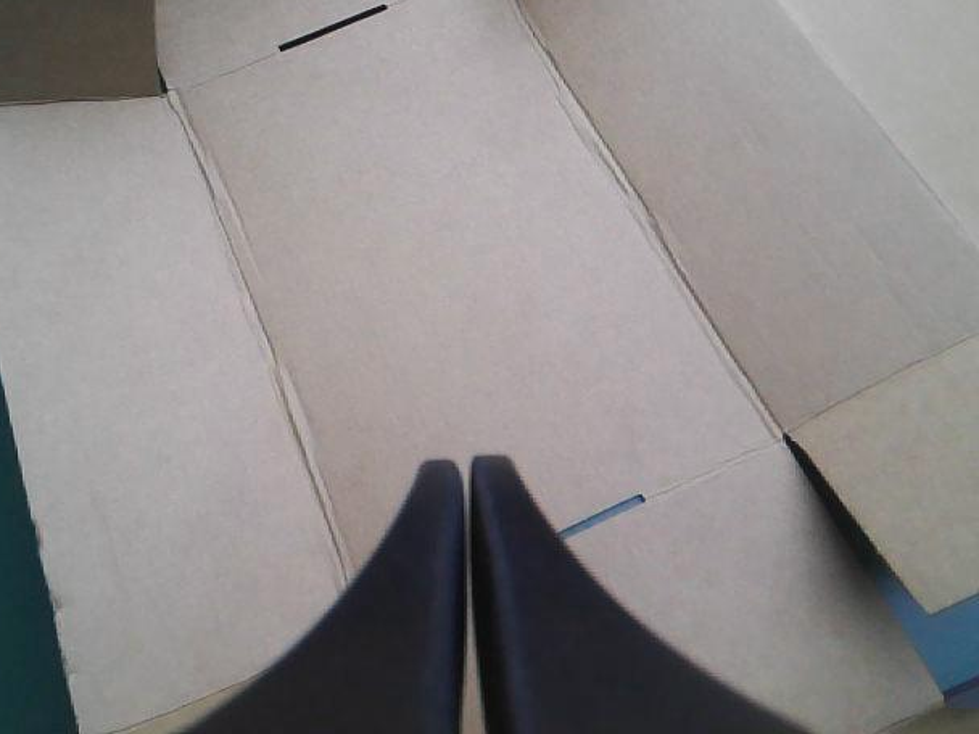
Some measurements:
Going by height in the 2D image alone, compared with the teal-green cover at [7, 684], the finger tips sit higher.
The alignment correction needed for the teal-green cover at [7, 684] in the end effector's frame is 16.9 centimetres left and 16.7 centimetres down.
